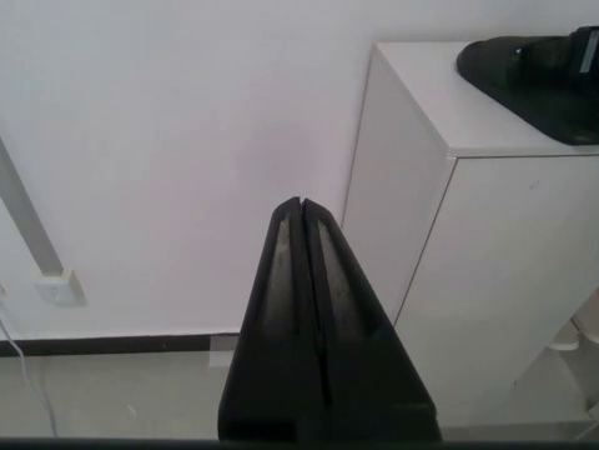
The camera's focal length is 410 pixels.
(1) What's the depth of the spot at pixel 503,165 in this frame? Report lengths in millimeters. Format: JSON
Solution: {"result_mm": 355}
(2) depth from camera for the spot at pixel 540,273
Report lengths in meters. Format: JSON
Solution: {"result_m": 0.472}
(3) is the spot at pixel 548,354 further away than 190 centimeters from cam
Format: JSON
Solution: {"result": false}
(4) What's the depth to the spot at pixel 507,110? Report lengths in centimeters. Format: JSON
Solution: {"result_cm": 40.1}
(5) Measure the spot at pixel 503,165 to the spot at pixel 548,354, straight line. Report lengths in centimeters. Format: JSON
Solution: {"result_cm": 76.1}
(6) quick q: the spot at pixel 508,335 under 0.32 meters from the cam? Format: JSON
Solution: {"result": false}
